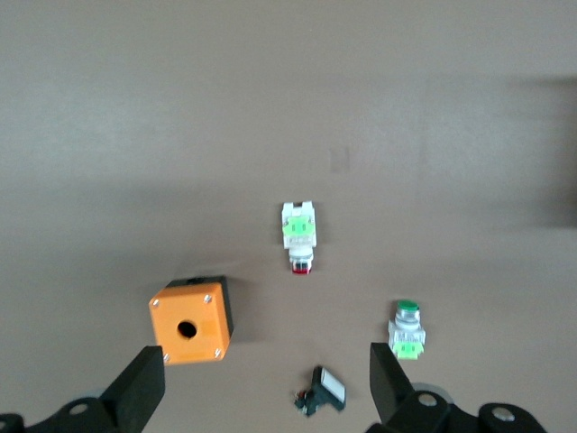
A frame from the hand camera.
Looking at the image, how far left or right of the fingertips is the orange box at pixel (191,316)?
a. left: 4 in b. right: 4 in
a
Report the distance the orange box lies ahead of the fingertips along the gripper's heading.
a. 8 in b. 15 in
a
